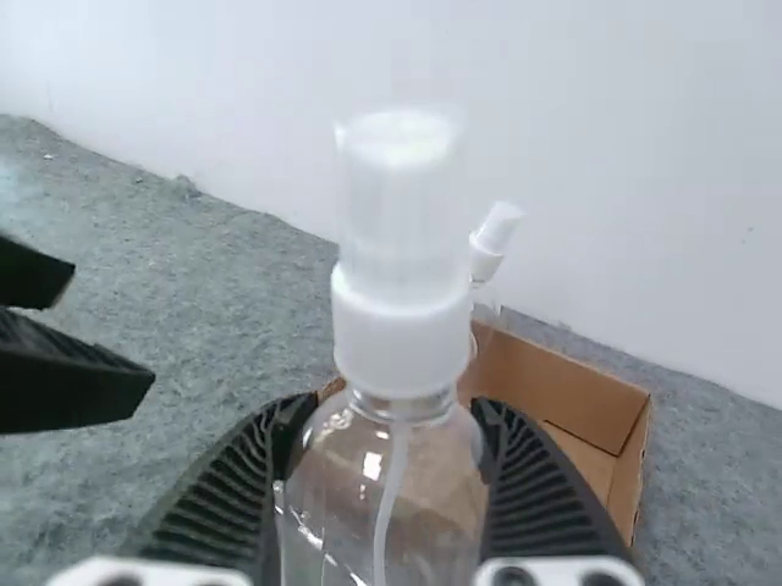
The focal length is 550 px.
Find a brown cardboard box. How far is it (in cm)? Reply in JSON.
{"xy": [593, 414], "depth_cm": 36.1}
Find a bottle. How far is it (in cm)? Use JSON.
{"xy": [381, 495], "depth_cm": 9.5}
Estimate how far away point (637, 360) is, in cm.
48.6
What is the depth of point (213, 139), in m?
0.567
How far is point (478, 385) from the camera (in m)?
0.393
